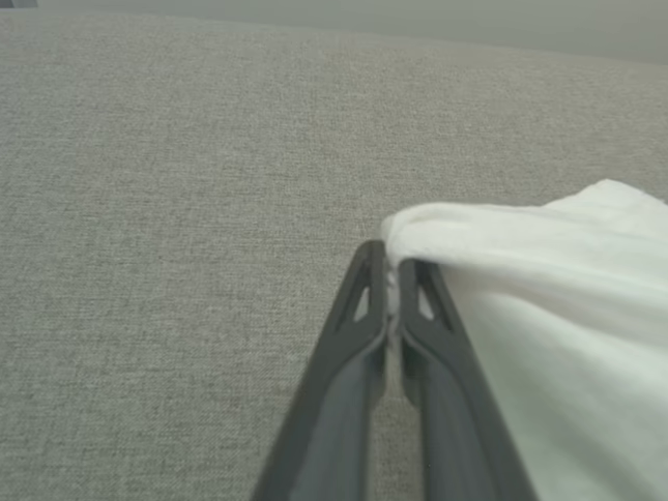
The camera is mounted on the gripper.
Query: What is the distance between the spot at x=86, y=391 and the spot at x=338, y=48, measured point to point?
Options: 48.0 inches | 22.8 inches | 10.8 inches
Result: 10.8 inches
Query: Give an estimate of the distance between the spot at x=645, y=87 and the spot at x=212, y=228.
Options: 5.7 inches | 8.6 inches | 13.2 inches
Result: 13.2 inches
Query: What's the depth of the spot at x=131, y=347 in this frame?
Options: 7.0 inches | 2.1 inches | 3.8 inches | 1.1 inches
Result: 7.0 inches
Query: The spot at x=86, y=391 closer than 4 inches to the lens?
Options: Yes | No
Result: No
